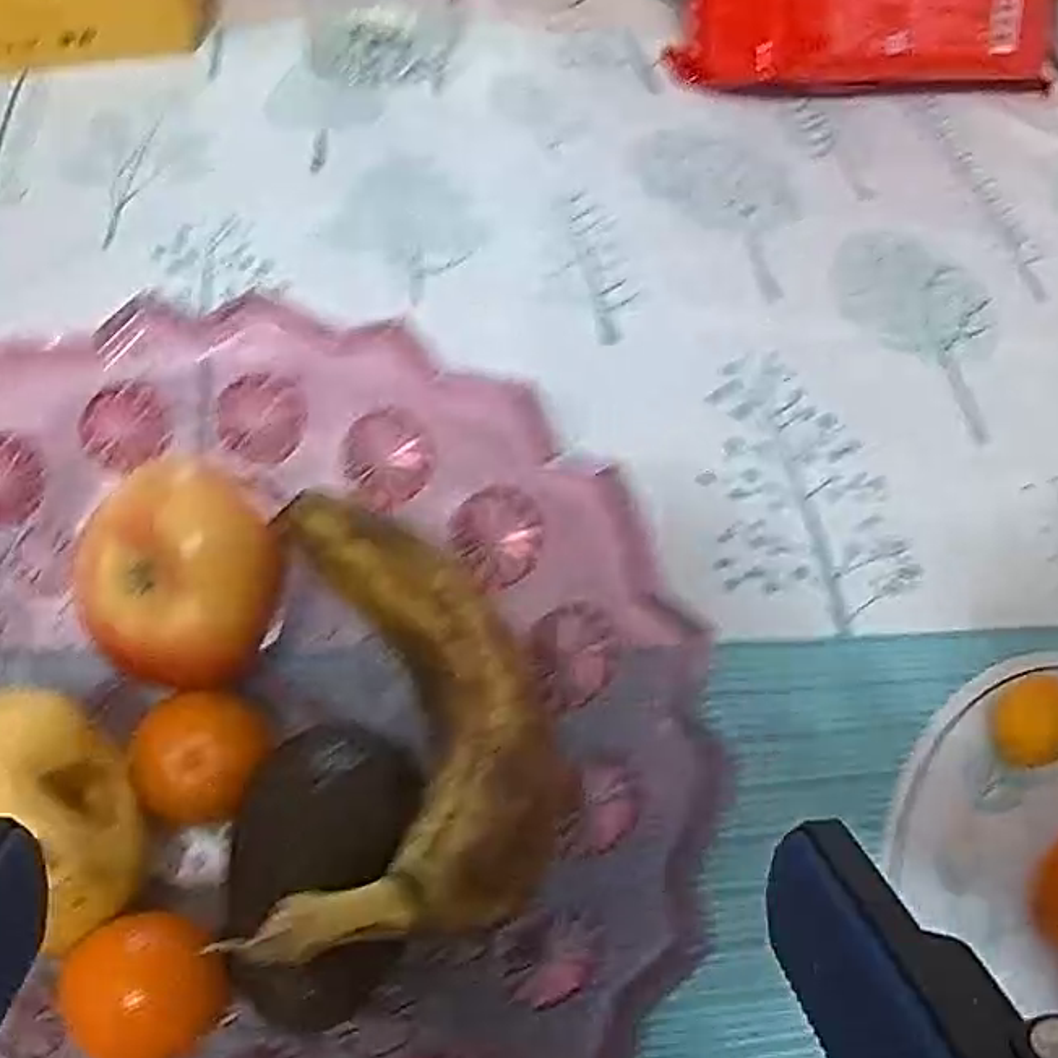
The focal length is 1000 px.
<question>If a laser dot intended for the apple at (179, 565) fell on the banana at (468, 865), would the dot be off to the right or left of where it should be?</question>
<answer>right</answer>
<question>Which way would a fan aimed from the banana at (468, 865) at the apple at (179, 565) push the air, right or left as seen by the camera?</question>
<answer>left</answer>
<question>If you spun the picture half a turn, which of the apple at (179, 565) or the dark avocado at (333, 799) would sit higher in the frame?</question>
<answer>the dark avocado</answer>
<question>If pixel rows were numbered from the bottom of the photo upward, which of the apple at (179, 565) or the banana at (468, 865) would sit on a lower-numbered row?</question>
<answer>the banana</answer>
